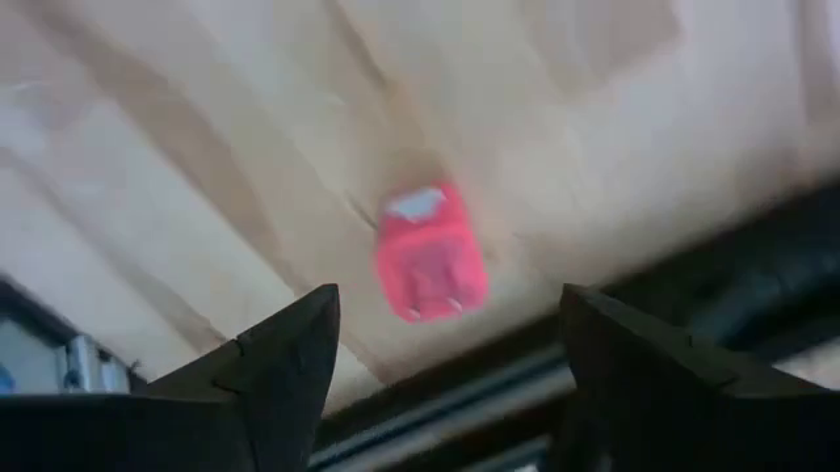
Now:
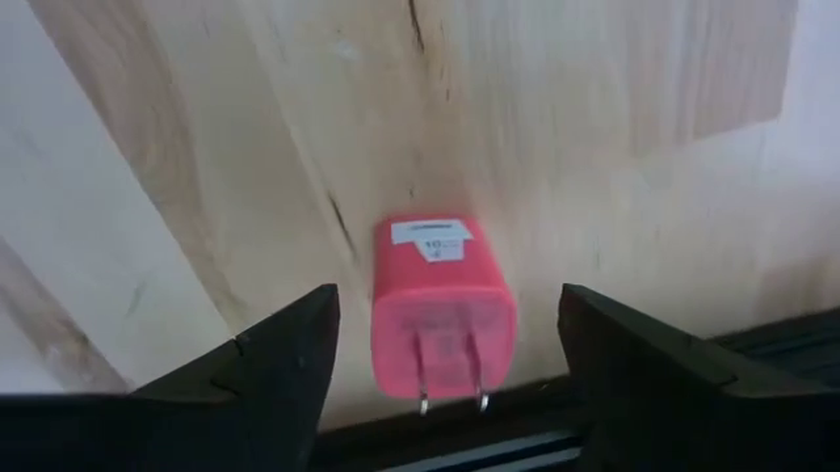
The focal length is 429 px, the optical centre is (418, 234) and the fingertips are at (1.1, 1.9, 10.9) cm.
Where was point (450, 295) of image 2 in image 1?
[422, 240]
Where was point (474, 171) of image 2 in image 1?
[441, 150]
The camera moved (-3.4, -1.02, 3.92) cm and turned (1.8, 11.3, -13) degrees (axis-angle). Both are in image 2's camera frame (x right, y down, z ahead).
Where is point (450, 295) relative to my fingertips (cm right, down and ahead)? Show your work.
In image 1: (422, 240)
Lens distortion: small
With the camera's turn undone = (422, 240) rotated by (-1.8, -11.3, 13) degrees = (334, 245)
Disparity in x = 334 - 450 = -116 px
Pixels from centre = 334 - 418 = -84 px
Depth = (focal length * move right - pixels from centre * move ahead) / disparity = (429 * (-3.4) - (-84) * 3.92) / (-116) = (-1458.6 - (-329.28)) / (-116) = -1129.32 / (-116) = 9.7 cm
Right of the camera = (x - centre x) * depth / focal length = (450 - 418) * 9.7 / 429 = 0.7 cm
Down from the camera = (y - centre y) * depth / focal length = (295 - 234) * 9.7 / 429 = 1.4 cm
Offset = (right, down, depth) - fingertips = (0.7, 1.4, 9.7) - (1.1, 1.9, 10.9) = (-0.4, -0.5, -1.2) cm
Between the fingers? yes
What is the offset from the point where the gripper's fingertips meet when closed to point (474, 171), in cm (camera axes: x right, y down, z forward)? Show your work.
In image 1: (441, 150)
Lens distortion: small
With the camera's turn undone = (441, 150) rotated by (-1.8, -11.3, 13) degrees = (374, 161)
Disparity in x = 374 - 474 = -100 px
Pixels from centre = 374 - 418 = -44 px
Depth = (focal length * move right - pixels from centre * move ahead) / disparity = (429 * (-3.4) - (-44) * 3.92) / (-100) = (-1458.6 - (-172.48)) / (-100) = -1286.12 / (-100) = 12.9 cm
Right of the camera = (x - centre x) * depth / focal length = (474 - 418) * 12.9 / 429 = 1.7 cm
Down from the camera = (y - centre y) * depth / focal length = (171 - 234) * 12.9 / 429 = -1.9 cm
Offset = (right, down, depth) - fingertips = (1.7, -1.9, 12.9) - (1.1, 1.9, 10.9) = (0.6, -3.8, 2.0) cm
Between the fingers? no
